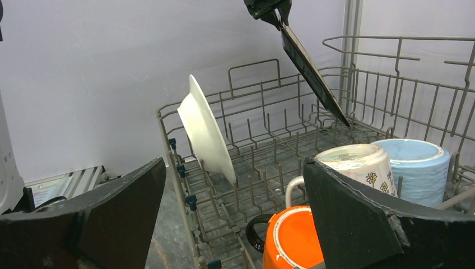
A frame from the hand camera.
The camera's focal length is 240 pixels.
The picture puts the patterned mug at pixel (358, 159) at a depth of 257 mm.
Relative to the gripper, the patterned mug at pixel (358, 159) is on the right.
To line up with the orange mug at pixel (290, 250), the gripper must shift right.
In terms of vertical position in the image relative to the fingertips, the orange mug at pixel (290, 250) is further down.
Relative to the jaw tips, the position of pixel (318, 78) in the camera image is higher.
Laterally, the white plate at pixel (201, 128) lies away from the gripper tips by 49 mm to the left.
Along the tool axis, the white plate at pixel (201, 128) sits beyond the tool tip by 151 mm.
